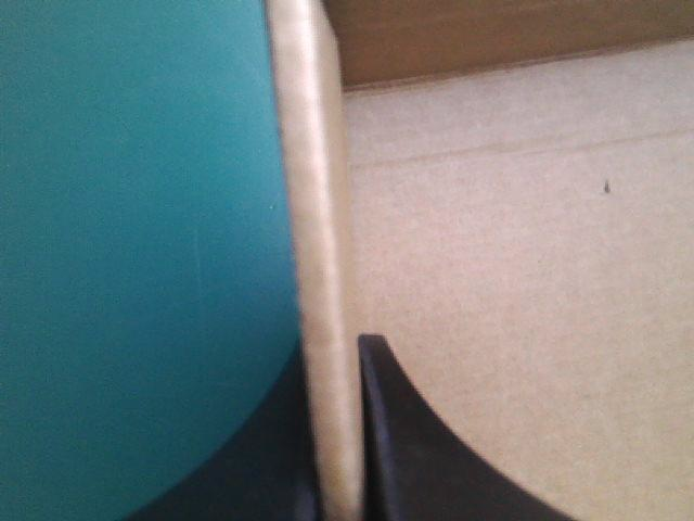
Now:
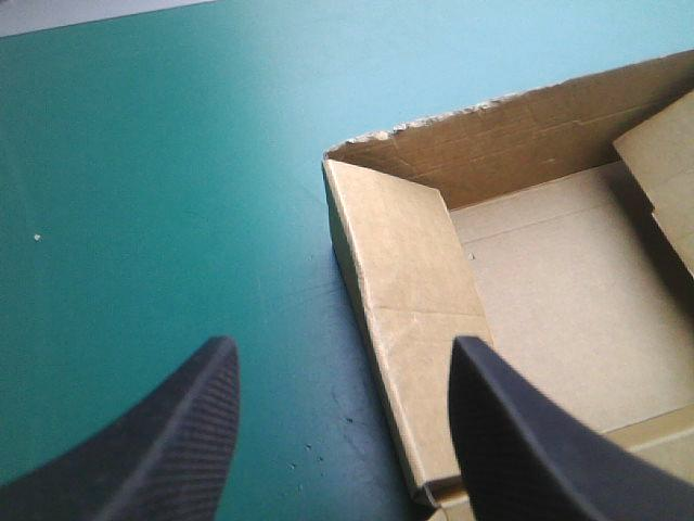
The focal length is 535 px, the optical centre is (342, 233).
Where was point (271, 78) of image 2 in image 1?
out of view
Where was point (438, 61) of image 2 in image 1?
out of view
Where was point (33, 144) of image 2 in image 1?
out of view
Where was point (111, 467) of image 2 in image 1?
on the gripper
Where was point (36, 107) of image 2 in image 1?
out of view
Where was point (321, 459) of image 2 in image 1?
hidden
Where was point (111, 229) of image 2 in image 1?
out of view
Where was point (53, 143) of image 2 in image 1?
out of view
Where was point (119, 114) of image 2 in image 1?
out of view
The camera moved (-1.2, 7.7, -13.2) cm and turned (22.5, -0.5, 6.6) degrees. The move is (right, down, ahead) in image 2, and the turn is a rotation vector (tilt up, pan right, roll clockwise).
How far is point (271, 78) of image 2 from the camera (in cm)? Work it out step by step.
Same point in image 1: out of view, so can't triangulate
Estimated depth ≈ 48.4 cm
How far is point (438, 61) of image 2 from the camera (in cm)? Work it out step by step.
Same point in image 1: out of view, so can't triangulate
Estimated depth ≈ 48.1 cm
